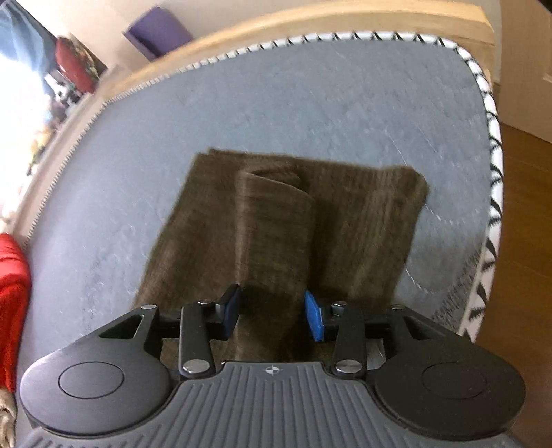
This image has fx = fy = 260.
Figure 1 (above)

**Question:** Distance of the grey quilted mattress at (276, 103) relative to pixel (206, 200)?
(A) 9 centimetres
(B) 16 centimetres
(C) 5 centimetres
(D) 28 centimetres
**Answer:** (B) 16 centimetres

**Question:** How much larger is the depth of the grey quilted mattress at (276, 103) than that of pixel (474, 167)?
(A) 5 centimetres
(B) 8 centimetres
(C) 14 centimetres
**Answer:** (C) 14 centimetres

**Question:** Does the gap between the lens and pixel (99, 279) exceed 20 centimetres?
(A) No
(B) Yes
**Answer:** (B) Yes

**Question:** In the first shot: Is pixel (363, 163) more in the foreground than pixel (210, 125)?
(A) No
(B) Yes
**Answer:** (B) Yes

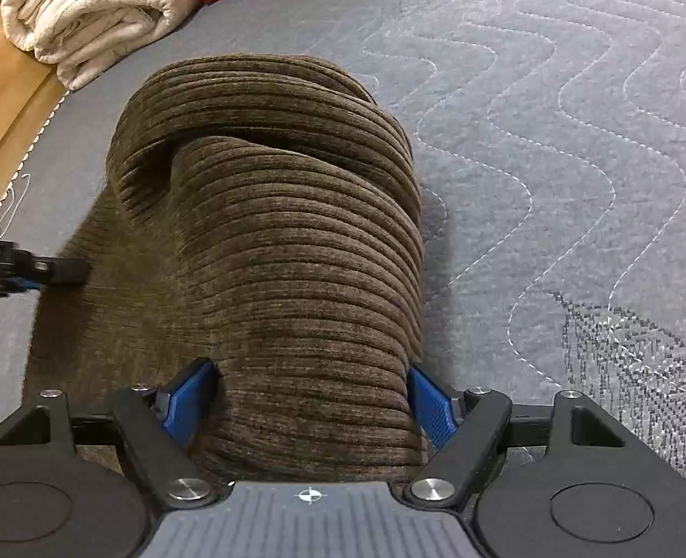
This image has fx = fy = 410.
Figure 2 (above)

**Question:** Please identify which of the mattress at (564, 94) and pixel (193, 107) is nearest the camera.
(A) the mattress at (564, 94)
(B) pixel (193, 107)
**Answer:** (B) pixel (193, 107)

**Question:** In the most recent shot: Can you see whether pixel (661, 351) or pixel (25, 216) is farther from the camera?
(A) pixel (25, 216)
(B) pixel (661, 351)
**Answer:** (A) pixel (25, 216)

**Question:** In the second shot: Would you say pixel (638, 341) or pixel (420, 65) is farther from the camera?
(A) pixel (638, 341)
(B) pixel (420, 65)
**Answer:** (B) pixel (420, 65)

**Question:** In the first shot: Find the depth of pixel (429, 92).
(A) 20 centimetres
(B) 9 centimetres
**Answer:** (A) 20 centimetres

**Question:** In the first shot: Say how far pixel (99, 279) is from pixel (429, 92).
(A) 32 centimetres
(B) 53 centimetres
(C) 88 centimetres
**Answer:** (B) 53 centimetres

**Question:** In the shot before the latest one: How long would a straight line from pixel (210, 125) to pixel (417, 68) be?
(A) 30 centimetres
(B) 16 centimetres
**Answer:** (A) 30 centimetres

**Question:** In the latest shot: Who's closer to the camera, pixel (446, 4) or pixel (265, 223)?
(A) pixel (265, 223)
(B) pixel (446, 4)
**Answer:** (A) pixel (265, 223)

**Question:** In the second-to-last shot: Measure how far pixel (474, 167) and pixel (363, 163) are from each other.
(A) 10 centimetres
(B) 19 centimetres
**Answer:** (A) 10 centimetres

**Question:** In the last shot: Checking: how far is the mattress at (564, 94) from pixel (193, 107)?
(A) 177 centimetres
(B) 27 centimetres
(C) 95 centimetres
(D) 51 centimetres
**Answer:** (B) 27 centimetres

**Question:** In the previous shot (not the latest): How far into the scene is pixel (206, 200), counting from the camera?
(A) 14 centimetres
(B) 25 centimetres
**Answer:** (B) 25 centimetres

